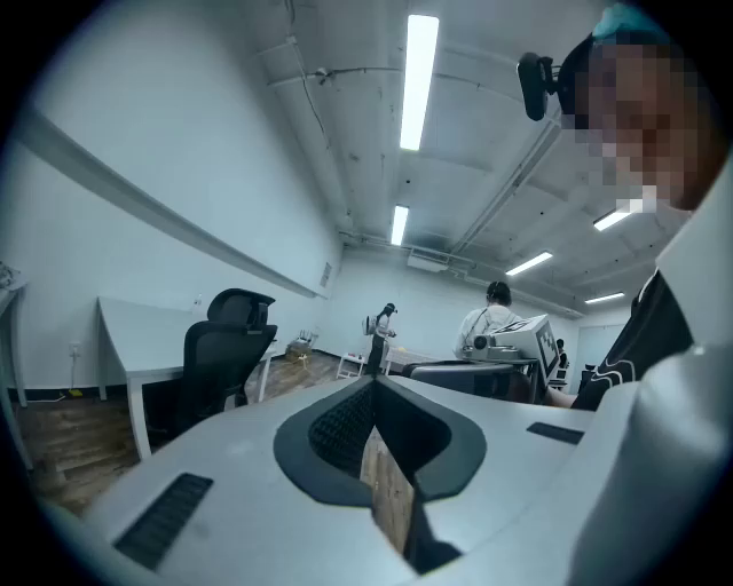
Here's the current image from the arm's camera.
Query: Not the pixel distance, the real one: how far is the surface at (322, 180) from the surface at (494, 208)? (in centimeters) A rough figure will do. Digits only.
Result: 277
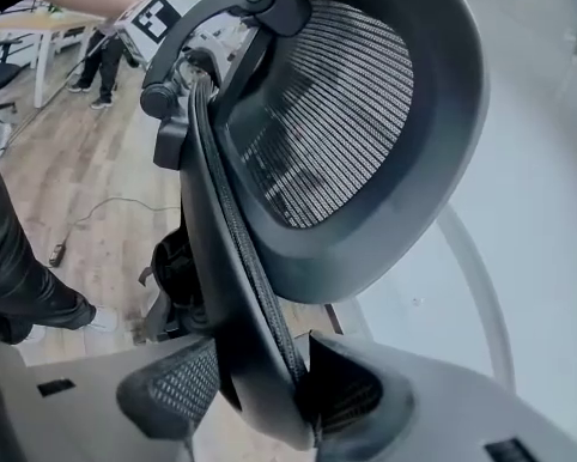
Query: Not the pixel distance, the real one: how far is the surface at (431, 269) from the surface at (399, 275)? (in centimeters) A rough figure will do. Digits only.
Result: 27
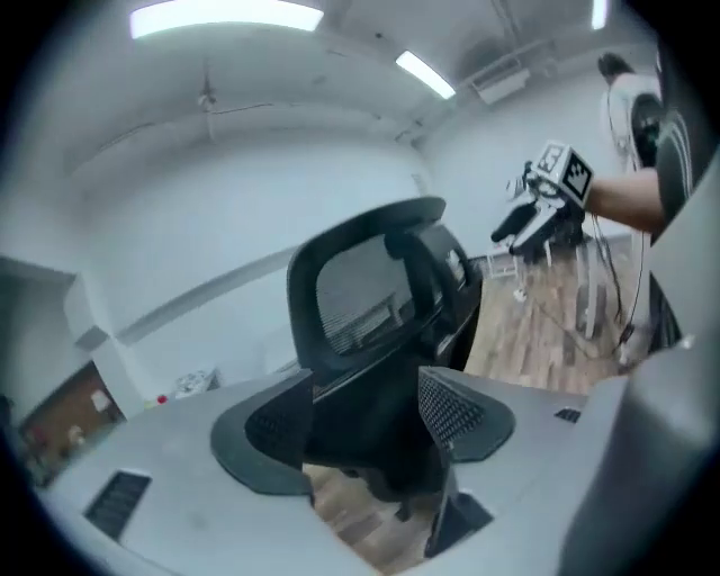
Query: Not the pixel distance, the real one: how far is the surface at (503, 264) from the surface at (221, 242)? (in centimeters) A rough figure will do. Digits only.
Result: 374
